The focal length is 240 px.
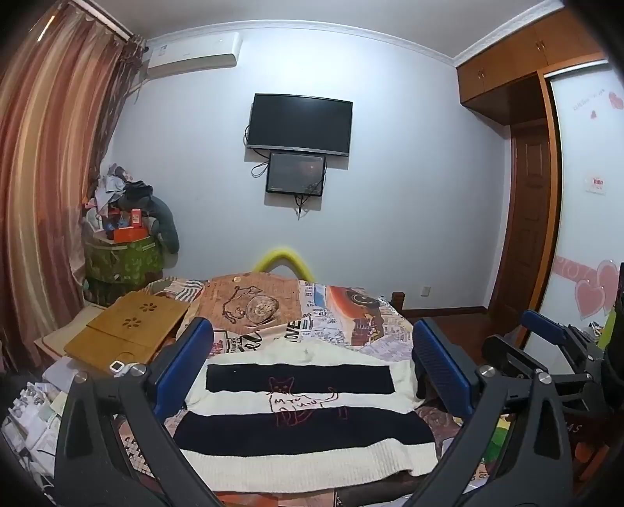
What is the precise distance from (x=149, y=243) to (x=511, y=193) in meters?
3.239

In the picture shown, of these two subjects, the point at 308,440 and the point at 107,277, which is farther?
the point at 107,277

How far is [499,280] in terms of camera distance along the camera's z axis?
187.3 centimetres

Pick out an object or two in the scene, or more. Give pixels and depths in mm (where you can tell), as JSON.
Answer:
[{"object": "striped curtain", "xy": [47, 176]}, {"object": "wardrobe", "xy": [538, 195]}, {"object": "patterned bedspread", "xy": [351, 324], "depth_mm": 727}, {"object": "wooden lap tray", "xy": [133, 332], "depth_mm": 614}, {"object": "green bin", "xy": [125, 261], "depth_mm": 1240}, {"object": "small cream knit sweater", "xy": [308, 456], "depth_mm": 232}]

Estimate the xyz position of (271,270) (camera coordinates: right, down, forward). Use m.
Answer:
(-0.311, 0.143, 1.796)

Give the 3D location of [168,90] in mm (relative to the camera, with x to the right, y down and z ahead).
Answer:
(-1222, -1367, 1410)

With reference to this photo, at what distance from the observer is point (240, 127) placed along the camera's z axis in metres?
1.556

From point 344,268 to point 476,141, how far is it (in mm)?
1763

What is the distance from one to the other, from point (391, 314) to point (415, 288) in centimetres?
124.7

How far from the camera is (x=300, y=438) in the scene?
0.263 meters

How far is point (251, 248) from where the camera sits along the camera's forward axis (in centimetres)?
175.9

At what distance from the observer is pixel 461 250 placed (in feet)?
6.308

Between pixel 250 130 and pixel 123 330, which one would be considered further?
pixel 250 130

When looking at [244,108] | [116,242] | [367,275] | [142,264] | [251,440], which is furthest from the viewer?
[367,275]

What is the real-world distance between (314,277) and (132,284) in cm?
135.8

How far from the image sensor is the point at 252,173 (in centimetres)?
164.4

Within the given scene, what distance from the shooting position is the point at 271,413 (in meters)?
0.316

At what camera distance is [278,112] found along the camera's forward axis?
149.5 cm
